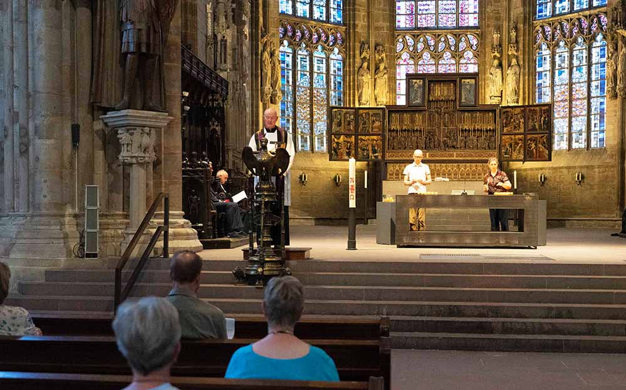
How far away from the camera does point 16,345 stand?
4.46m

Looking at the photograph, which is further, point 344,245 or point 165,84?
point 344,245

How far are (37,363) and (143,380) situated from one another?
2260mm

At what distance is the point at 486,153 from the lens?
77.3ft

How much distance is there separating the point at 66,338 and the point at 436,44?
2546 cm

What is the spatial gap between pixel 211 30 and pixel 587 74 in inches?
522

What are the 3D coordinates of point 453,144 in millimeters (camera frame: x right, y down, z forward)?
(4148, -1500, 23750)

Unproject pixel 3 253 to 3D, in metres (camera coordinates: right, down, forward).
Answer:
(-4.15, 0.79, 10.77)

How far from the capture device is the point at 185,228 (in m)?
11.7

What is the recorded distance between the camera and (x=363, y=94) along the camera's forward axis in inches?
1081

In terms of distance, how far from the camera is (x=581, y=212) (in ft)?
82.3

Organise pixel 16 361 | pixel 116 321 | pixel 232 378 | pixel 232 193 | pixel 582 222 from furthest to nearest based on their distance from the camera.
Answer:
pixel 582 222
pixel 232 193
pixel 16 361
pixel 232 378
pixel 116 321

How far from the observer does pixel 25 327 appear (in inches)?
196

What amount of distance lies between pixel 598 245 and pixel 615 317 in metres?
5.84

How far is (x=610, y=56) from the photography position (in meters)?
24.4

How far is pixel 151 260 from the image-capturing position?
10258 mm

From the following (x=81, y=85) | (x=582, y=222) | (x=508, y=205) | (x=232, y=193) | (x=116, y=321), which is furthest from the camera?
(x=582, y=222)

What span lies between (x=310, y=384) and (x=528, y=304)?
6264 mm

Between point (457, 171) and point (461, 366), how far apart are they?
17.3 metres

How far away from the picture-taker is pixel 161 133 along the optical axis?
11.6 m

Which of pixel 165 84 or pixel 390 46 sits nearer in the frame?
pixel 165 84

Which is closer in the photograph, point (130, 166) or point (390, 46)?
point (130, 166)

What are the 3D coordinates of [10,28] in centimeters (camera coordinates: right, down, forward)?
(-421, -232, 1117)
